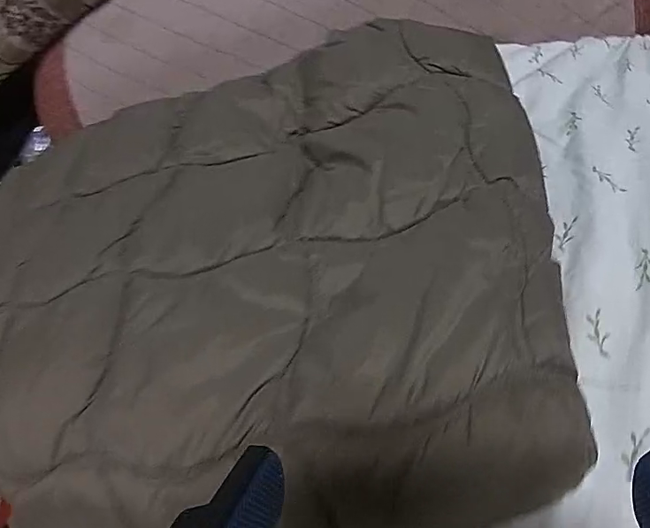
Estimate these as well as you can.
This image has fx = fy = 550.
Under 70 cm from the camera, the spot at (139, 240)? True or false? True.
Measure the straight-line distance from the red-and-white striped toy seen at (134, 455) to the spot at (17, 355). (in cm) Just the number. Not in view.
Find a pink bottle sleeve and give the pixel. Not in view.
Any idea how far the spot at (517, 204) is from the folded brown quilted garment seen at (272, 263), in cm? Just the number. 11.1
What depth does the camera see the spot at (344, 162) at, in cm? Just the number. 26.5
